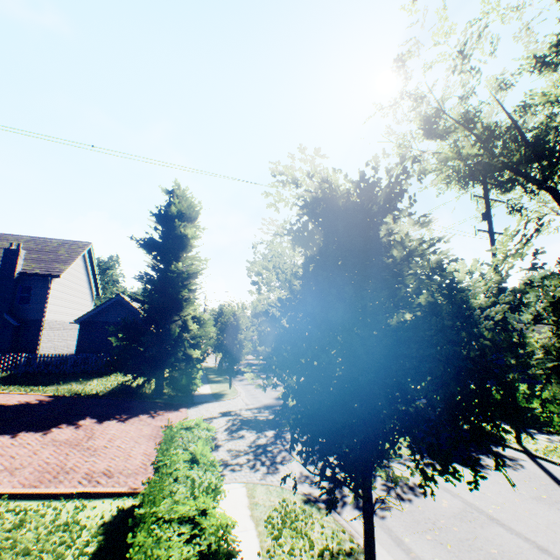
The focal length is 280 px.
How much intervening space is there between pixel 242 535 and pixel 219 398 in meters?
13.1

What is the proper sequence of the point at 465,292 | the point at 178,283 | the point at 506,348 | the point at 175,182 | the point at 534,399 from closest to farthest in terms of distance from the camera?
the point at 465,292
the point at 506,348
the point at 534,399
the point at 178,283
the point at 175,182

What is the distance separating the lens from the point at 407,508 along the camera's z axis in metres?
6.99

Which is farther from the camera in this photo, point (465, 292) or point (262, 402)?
point (262, 402)

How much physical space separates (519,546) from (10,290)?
29.2 m

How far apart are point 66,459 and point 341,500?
8.07 m

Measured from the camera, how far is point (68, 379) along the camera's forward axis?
17922 mm

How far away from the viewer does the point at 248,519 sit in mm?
6289

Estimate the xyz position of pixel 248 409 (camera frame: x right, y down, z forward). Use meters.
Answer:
(-1.77, 7.37, 15.98)

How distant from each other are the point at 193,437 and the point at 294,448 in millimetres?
4452

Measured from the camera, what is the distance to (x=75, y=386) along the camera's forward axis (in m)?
17.4

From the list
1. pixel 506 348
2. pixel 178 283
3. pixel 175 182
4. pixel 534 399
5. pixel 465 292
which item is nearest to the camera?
pixel 465 292

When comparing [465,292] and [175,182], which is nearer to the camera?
[465,292]

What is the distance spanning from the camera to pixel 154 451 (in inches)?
387

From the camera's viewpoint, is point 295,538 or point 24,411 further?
point 24,411

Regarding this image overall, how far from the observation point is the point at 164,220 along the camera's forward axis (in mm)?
19328

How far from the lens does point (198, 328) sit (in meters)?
18.6

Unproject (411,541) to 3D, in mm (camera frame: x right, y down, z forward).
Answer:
(2769, 5491, 5887)

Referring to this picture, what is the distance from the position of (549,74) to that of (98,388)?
28796 mm

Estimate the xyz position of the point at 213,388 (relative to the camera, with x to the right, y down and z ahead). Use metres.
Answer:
(-5.20, 8.39, 21.73)

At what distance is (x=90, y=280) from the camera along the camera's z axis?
29.7 m

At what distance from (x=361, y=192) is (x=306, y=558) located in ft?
21.6

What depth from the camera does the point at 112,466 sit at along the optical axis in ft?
27.4
